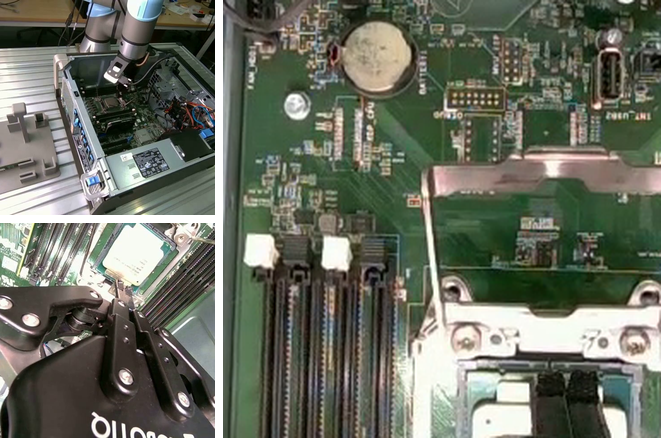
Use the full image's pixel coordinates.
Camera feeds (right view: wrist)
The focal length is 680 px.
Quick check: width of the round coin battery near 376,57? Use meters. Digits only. 0.020
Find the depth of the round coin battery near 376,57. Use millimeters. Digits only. 191
